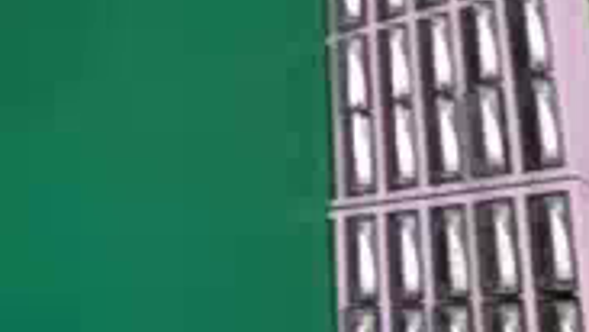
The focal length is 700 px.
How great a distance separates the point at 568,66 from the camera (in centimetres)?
55.9

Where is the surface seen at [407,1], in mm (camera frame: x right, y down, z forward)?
(104, -151, 622)

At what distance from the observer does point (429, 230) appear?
1.893ft

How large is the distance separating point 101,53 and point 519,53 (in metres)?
0.32

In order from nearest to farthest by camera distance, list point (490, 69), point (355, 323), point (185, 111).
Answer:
point (185, 111) → point (490, 69) → point (355, 323)

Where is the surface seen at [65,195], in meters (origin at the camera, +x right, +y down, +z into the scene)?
(-0.133, 0.016, 0.423)

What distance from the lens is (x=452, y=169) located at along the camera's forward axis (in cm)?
57.4

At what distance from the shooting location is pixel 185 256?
0.49 meters

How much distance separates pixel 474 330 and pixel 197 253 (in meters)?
0.22

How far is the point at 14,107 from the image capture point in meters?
0.40

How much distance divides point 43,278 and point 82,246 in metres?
0.03

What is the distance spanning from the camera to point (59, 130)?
0.42 m

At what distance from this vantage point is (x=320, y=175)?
637 mm

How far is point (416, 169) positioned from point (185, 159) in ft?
0.67

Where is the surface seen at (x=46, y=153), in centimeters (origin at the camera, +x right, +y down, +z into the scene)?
(-14.2, -0.8, 41.6)

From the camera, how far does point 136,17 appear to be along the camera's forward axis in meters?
0.48

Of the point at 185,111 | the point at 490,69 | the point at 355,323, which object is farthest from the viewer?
the point at 355,323

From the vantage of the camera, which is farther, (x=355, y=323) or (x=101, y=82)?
(x=355, y=323)

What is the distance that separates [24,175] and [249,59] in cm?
22.7

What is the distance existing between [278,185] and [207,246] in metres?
0.10

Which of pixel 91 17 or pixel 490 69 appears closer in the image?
pixel 91 17

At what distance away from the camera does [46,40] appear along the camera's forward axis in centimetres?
42.4

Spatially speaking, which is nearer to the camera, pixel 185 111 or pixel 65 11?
pixel 65 11
